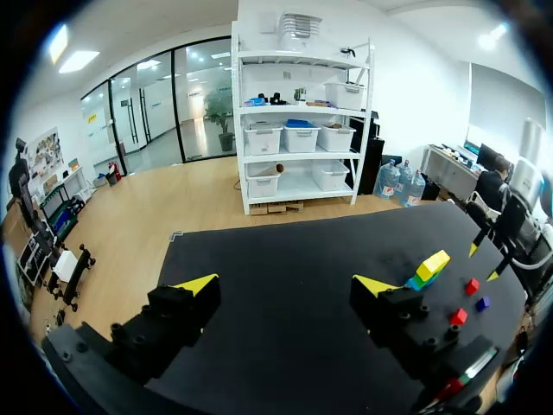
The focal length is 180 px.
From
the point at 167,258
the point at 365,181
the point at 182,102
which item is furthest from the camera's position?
the point at 182,102

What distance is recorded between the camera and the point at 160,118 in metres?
2.380

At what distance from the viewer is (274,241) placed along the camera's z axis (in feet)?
1.433

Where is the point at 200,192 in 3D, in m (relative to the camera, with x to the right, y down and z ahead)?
(-1.001, -0.228, 2.006)

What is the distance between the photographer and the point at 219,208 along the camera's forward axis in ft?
5.763

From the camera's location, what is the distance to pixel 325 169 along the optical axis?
1.715 m

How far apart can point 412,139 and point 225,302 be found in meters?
2.747

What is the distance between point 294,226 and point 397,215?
1.165ft

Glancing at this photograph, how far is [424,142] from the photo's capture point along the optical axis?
6.364 feet

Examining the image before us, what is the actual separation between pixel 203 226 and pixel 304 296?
143.6 centimetres

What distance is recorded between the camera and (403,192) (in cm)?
182.8

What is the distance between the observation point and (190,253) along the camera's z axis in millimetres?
390

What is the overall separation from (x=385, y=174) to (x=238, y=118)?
1661 millimetres

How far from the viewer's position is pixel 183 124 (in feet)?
8.129

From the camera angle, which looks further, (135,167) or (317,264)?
(135,167)

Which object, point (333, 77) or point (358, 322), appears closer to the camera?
point (358, 322)

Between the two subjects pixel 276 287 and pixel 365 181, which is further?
pixel 365 181

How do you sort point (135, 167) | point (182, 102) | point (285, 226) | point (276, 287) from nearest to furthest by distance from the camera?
point (276, 287)
point (285, 226)
point (182, 102)
point (135, 167)

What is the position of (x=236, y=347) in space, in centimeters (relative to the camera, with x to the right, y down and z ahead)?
(-8.0, 22.4, 23.2)

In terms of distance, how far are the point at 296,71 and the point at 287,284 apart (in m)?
1.871

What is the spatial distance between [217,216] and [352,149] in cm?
150.3

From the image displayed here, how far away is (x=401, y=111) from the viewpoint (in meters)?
1.693

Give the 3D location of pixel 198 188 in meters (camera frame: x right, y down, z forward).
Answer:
(-1.073, -0.280, 2.071)
